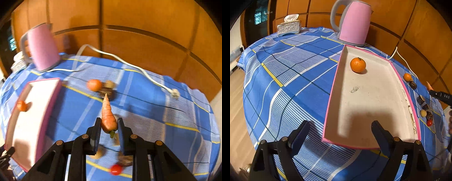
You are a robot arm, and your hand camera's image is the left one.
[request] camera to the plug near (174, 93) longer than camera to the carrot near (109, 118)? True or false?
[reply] True
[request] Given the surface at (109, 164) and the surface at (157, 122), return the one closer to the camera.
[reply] The surface at (109, 164)
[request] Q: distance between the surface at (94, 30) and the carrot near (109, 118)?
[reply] 379 millimetres
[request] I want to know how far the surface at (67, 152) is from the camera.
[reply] 61 millimetres
